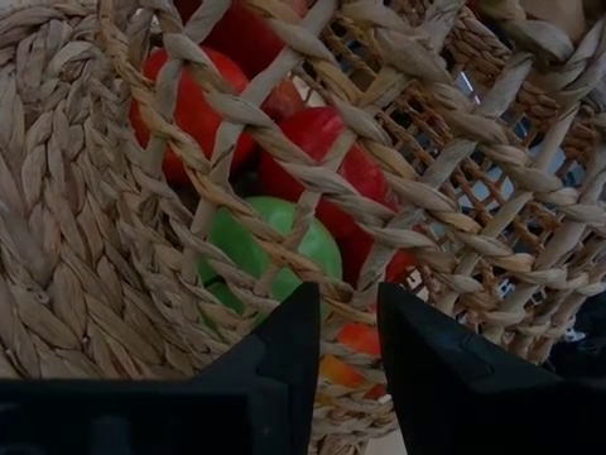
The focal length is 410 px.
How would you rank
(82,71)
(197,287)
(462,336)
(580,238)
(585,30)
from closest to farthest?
1. (462,336)
2. (585,30)
3. (580,238)
4. (197,287)
5. (82,71)

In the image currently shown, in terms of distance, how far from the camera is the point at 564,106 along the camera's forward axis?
106mm

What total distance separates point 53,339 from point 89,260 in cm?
4.3

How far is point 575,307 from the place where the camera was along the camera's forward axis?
0.507 ft

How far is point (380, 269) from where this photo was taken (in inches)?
4.73

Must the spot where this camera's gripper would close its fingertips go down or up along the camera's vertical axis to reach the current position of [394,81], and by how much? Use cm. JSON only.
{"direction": "up", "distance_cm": 5.8}

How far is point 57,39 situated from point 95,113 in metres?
0.120

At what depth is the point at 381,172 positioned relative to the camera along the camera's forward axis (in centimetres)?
11.5

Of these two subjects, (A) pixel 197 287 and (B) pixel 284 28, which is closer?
(B) pixel 284 28

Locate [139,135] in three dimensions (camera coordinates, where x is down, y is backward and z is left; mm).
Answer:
(-34, -154, 61)

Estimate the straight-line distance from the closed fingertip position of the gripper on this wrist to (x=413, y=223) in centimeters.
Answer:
2.8

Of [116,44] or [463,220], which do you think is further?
[116,44]

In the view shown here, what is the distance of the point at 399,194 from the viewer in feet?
0.370

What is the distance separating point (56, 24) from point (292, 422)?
29.5 cm

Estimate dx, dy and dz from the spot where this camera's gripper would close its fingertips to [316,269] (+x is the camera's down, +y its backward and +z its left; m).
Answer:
(-0.007, -0.014, 0.010)

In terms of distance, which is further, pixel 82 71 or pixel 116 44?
pixel 82 71

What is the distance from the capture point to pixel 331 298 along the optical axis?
4.98 inches

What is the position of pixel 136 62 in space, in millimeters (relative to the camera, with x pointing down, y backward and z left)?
(-55, -139, 56)

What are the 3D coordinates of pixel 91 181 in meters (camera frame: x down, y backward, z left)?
(-0.025, -0.228, 0.116)

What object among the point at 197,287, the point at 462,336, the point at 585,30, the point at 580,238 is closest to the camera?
the point at 462,336

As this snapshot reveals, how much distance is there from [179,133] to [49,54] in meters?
0.177

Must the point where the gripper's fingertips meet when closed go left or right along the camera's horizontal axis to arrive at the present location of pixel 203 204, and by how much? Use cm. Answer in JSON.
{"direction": "left", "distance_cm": 4.5}

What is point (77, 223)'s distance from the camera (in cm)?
21.3

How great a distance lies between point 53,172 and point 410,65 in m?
0.193

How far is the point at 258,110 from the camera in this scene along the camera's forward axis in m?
0.113

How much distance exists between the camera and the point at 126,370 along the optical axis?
0.193 m

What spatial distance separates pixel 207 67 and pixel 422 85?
0.060 meters
